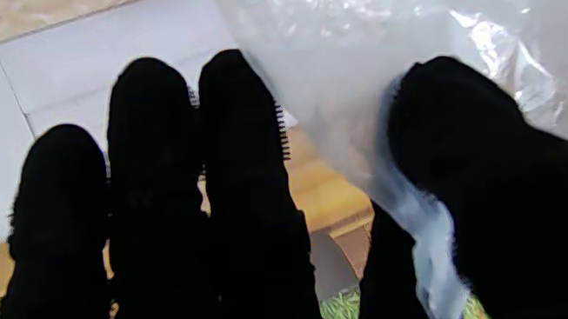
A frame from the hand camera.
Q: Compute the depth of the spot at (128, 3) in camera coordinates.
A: It's roughly 32.6cm from the lens.
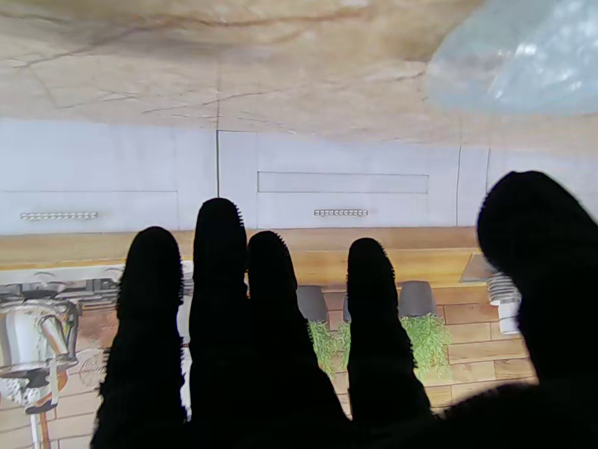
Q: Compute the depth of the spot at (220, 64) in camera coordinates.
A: It's roughly 21.3cm from the lens.
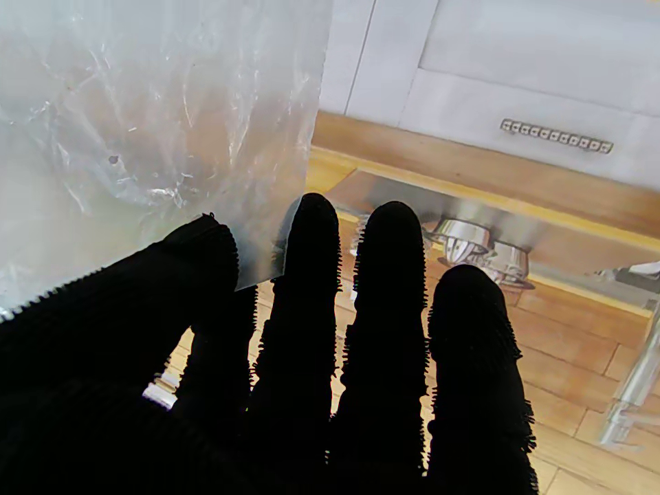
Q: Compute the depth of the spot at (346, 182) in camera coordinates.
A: It's roughly 36.0cm from the lens.
